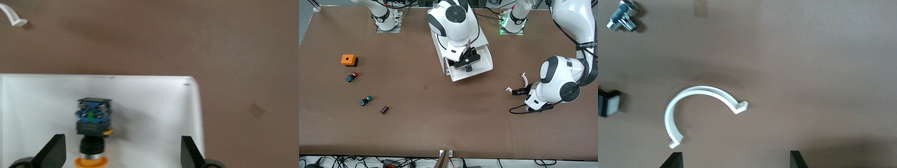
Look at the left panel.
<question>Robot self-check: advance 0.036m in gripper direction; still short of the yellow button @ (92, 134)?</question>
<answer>Yes</answer>
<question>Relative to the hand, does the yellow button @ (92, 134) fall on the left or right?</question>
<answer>Left</answer>
